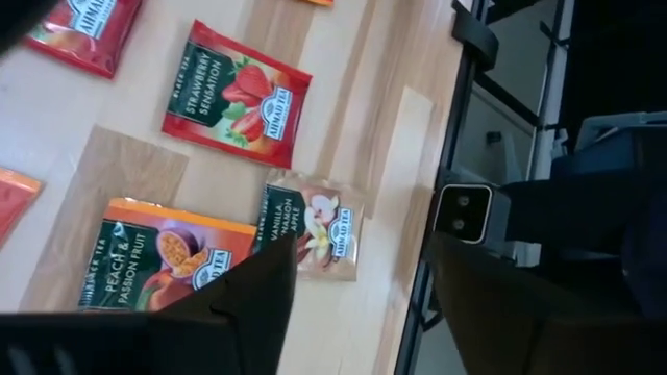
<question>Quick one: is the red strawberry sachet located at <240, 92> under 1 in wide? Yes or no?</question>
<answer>no</answer>
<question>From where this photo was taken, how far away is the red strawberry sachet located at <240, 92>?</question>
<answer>Roughly 19.6 cm from the viewpoint.</answer>
